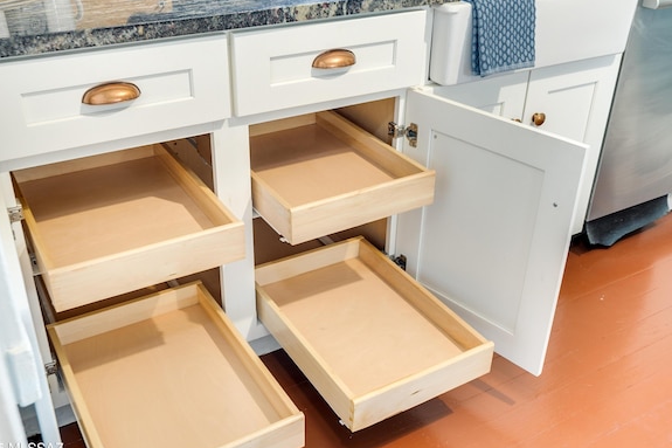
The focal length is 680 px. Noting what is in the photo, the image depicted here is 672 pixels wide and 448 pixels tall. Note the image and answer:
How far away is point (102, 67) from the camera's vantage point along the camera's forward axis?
1165 millimetres

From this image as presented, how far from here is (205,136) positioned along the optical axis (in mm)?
1549

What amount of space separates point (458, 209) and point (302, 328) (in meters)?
0.46

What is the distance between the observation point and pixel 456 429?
1.54 meters

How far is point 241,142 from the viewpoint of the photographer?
1.41 m

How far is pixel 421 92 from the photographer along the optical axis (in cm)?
154

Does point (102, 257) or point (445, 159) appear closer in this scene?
point (102, 257)

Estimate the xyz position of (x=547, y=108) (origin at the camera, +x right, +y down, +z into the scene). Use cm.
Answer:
(57, -31, 182)

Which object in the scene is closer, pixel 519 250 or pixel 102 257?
pixel 102 257

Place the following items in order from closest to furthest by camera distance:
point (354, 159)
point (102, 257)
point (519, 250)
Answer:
point (102, 257)
point (519, 250)
point (354, 159)

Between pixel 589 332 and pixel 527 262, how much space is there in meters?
0.59

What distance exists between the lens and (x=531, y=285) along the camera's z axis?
141 centimetres

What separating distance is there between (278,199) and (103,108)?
38 cm

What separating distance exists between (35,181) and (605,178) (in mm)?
1626

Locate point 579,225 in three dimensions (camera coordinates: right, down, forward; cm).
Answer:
(79, 0, 218)

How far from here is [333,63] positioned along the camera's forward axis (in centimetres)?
140

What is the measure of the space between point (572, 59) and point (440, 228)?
0.58 metres

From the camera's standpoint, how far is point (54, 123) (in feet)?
3.82

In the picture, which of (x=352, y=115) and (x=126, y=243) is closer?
(x=126, y=243)

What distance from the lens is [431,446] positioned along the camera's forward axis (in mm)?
1499

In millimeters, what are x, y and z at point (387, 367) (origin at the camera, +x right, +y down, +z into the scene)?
(112, 312, 1468)

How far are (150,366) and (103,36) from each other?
688mm

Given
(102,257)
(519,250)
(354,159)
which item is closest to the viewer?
(102,257)
